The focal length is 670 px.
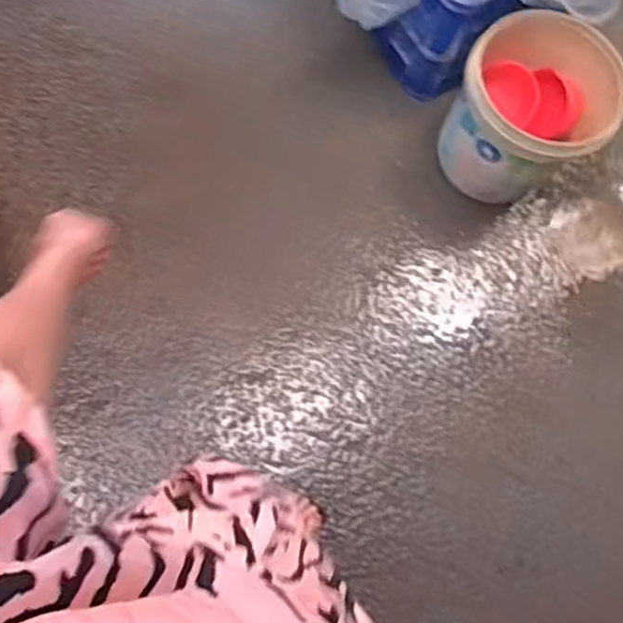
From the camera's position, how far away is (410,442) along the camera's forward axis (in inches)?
56.22

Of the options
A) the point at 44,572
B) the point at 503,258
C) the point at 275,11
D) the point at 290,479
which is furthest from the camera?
the point at 275,11

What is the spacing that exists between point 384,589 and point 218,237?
780 mm

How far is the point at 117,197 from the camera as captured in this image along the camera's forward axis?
1500 mm

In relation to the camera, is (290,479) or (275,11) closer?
(290,479)

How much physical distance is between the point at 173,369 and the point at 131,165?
1.595 ft

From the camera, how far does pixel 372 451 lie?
4.627ft

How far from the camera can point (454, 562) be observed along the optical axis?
1387mm

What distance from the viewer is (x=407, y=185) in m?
1.584

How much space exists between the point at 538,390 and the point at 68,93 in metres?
1.249

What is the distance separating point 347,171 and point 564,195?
1.706 feet

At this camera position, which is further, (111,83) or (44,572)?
(111,83)

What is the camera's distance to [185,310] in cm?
143.7

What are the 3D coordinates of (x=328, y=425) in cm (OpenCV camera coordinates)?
(3.1, 21.8, 139.6)

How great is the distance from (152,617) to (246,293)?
125.9 centimetres

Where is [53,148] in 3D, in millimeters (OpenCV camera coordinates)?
(-591, -378, 1486)

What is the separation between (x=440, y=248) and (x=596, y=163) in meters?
0.458

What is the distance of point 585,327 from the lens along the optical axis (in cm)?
151.4

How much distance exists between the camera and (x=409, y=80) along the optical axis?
5.273 feet

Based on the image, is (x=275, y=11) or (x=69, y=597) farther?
(x=275, y=11)

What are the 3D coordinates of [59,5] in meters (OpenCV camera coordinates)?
(-0.629, -0.765, 1.567)

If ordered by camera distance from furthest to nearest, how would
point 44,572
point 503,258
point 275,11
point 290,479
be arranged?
1. point 275,11
2. point 503,258
3. point 290,479
4. point 44,572

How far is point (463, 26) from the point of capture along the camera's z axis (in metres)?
1.387
